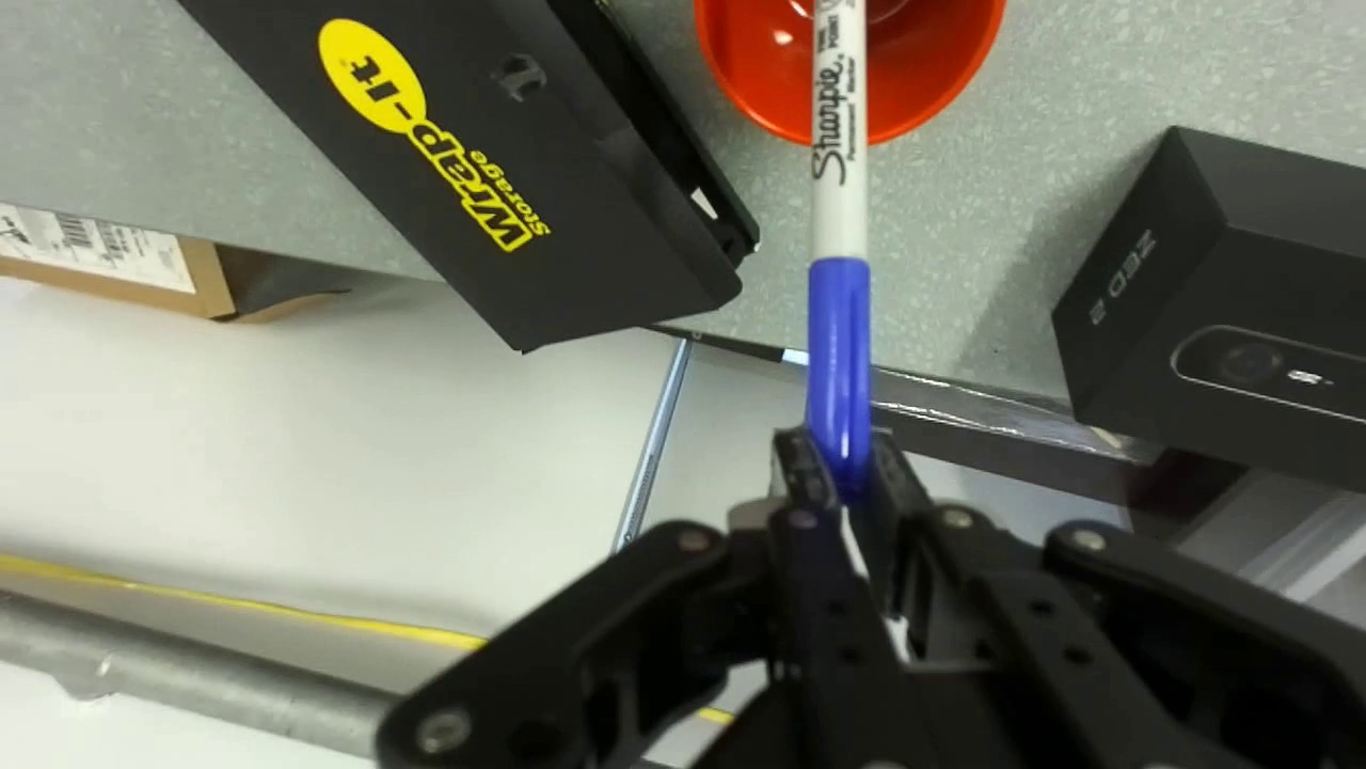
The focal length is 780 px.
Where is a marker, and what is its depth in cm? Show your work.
Pixel: (837, 289)
Opposite edges: (812, 246), (867, 246)
Span in the image = 867 - 812 = 55 px
Real span ~ 1.2 cm
Distance from the camera = focal length * real span / span in the image = 780 * 1.2 / 55 = 17.0 cm
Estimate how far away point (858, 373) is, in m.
0.164
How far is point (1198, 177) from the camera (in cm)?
28.4
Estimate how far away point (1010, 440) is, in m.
0.544
